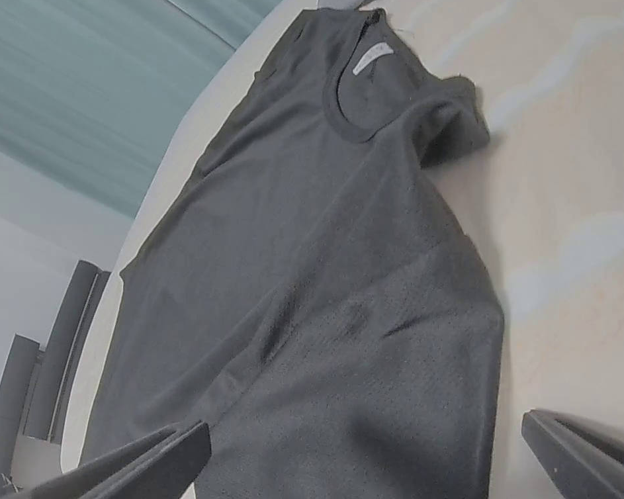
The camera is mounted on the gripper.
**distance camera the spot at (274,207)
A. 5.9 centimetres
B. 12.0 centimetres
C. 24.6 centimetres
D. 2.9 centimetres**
C

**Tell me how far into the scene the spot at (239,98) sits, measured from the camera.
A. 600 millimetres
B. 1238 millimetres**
A

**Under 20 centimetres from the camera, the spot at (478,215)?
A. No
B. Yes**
B

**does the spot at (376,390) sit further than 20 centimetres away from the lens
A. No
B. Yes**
A

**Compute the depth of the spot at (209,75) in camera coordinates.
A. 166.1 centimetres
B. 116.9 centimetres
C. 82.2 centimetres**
A

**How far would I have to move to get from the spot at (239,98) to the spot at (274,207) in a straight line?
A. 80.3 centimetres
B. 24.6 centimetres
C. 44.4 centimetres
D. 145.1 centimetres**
C

